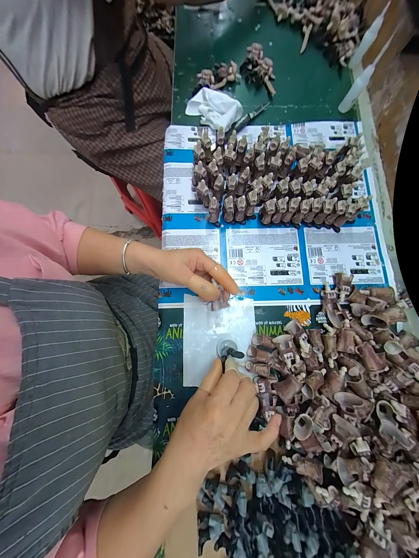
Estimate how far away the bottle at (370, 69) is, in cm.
33.7
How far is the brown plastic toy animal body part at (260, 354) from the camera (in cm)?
28.0
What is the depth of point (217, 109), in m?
0.348
